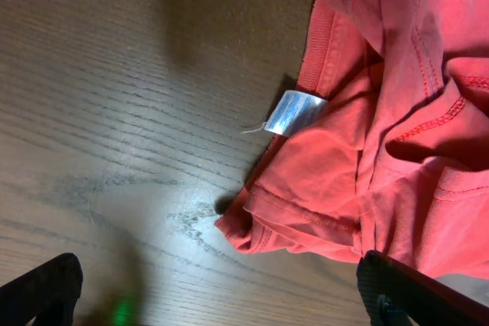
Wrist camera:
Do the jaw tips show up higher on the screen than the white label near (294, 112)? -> No.
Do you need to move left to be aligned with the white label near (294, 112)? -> no
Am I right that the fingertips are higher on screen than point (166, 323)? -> Yes.
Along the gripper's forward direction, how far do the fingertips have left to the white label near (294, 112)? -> 4.8 inches in the pointing direction.
